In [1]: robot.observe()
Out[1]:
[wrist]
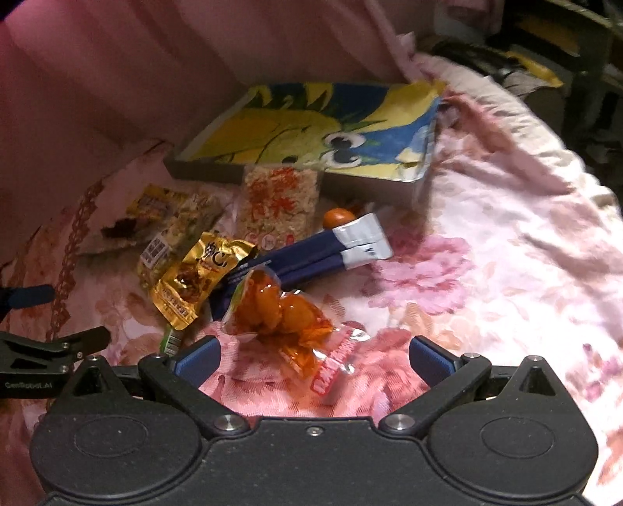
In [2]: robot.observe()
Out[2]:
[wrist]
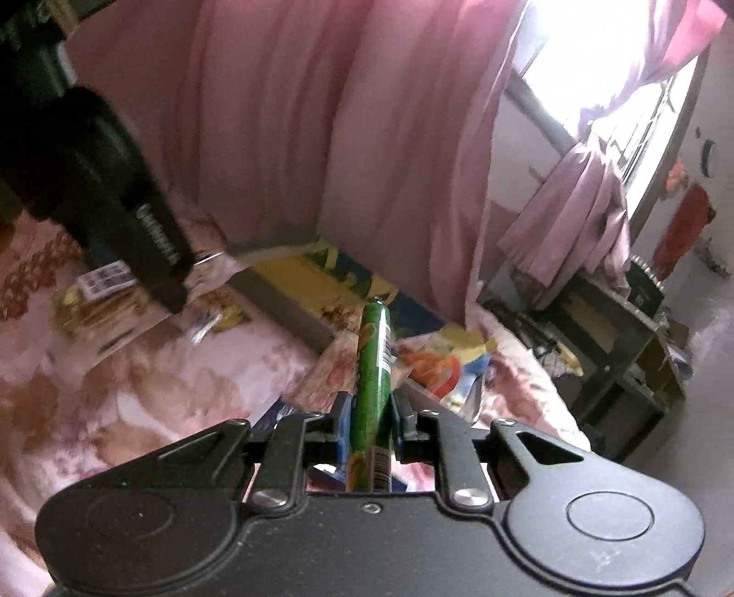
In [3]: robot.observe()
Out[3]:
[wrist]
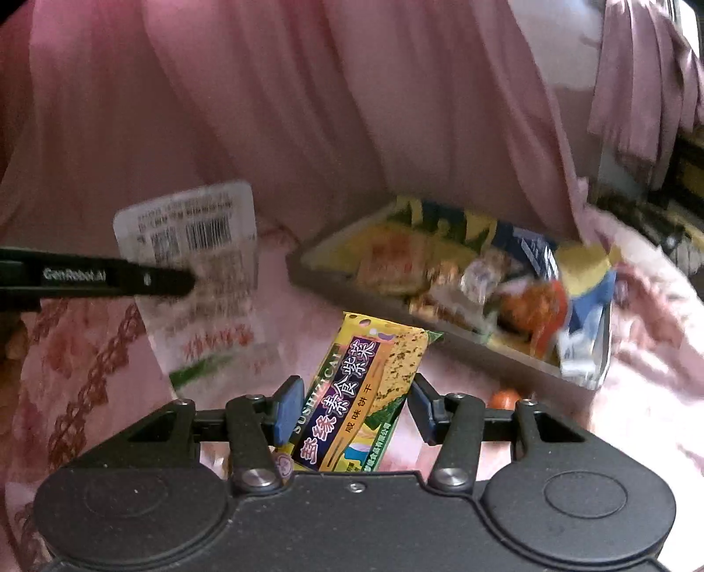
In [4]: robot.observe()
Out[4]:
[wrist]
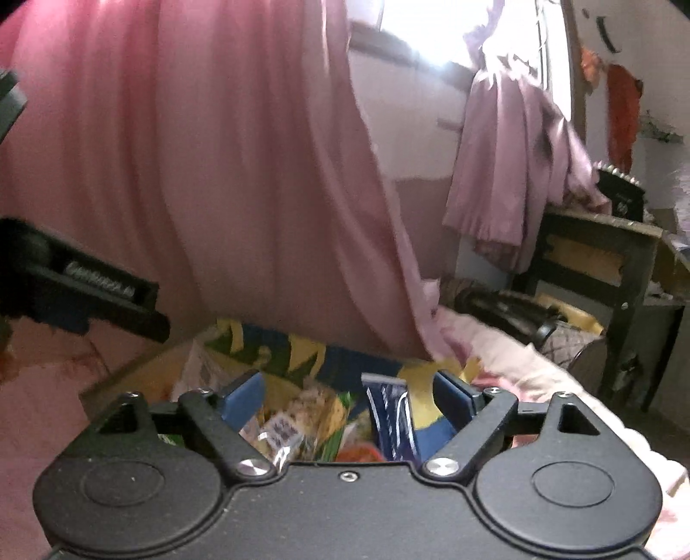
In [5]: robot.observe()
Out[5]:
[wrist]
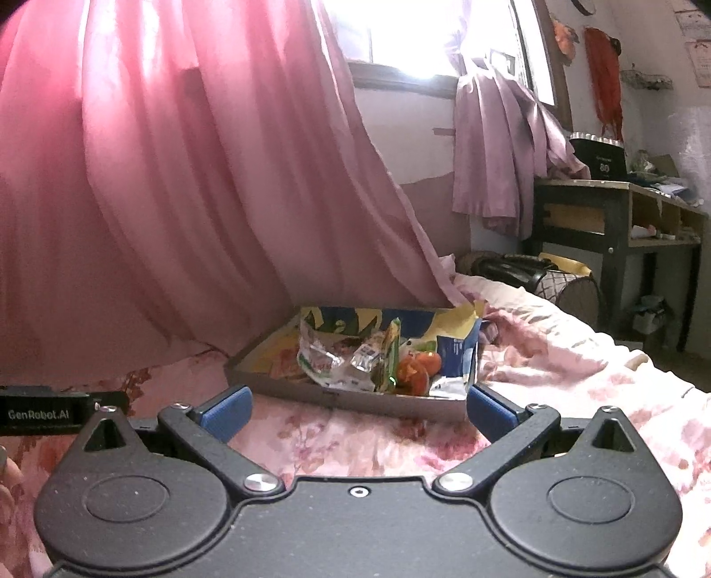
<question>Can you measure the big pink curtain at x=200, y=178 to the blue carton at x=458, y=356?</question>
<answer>0.576 meters or so.</answer>
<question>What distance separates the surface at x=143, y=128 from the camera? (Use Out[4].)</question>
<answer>The camera is 0.358 meters from the surface at x=143, y=128.</answer>
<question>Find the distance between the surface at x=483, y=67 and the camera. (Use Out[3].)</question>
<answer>It's roughly 0.336 meters from the lens.</answer>
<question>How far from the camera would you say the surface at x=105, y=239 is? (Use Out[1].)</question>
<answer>Around 0.318 meters.</answer>
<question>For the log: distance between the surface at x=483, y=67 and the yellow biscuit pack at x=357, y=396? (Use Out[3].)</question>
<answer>Somewhere around 0.447 meters.</answer>
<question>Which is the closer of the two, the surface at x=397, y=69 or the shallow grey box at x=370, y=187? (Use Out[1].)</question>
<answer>The shallow grey box at x=370, y=187 is closer to the camera.</answer>
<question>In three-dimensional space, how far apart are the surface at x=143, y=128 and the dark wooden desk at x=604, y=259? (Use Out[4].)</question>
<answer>0.893 meters</answer>
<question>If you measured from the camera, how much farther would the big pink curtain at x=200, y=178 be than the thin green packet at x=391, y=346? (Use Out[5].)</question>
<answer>It's 0.165 meters deeper.</answer>
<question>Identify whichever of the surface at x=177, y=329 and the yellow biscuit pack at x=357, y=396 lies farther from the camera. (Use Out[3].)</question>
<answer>The surface at x=177, y=329, it's more distant.</answer>
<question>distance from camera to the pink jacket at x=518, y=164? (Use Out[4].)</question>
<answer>Somewhere near 0.575 meters.</answer>
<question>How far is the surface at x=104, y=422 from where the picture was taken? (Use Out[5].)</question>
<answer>0.067 meters, roughly.</answer>
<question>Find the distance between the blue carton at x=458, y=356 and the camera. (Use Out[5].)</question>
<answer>0.456 meters, roughly.</answer>
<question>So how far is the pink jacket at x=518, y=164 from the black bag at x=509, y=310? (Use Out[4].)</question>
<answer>Estimated: 0.327 meters.</answer>
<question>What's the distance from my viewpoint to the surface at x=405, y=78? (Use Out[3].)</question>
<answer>0.395 meters.</answer>
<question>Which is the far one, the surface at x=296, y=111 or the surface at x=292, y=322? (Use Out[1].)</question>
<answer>The surface at x=296, y=111 is the more distant one.</answer>
